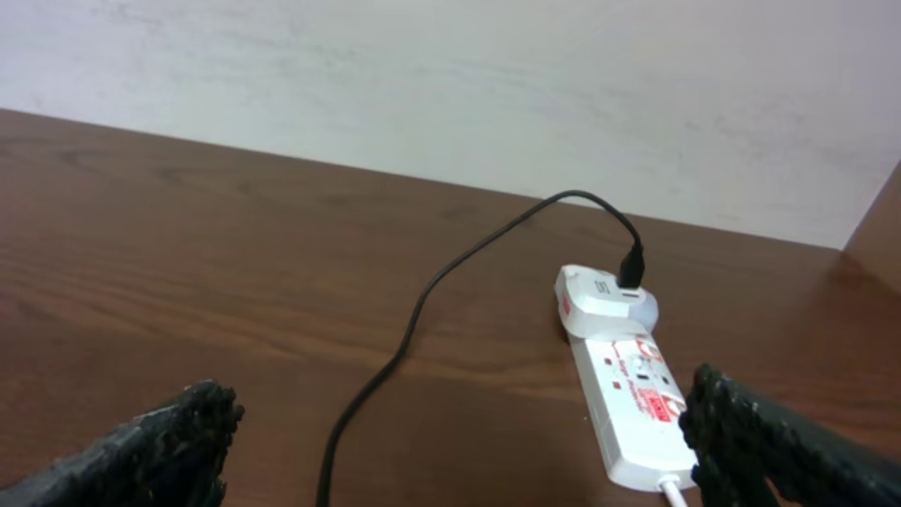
* **the white adapter at <608, 314> distance along gripper axis:** 22 cm.
* **the white adapter at <608, 314> left/right of gripper:** Right.
